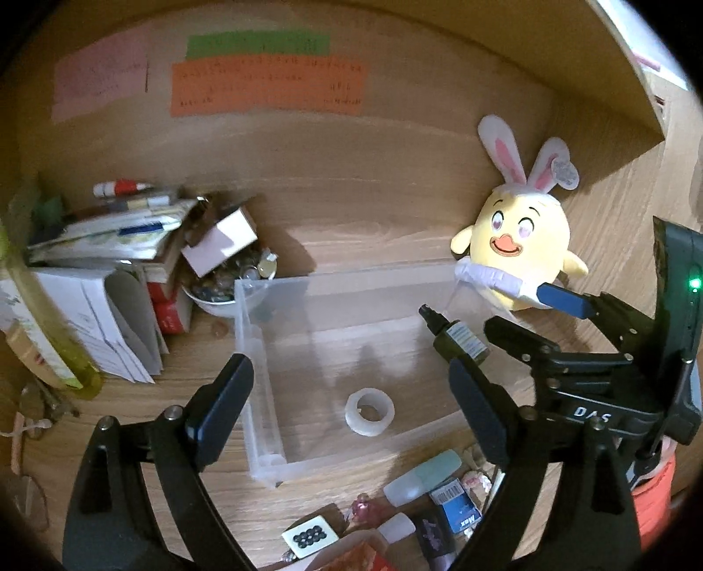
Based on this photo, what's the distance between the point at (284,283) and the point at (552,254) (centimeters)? Roughly 32.8 centimeters.
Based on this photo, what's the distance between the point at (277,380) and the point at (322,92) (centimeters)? Roughly 29.8 centimeters.
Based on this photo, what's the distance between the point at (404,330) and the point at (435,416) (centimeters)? Roughly 11.4 centimeters.
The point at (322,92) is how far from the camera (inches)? Roughly 9.2 inches.
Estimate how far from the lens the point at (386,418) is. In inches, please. Roughly 7.8 inches.
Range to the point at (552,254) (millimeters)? Roughly 280 millimeters.
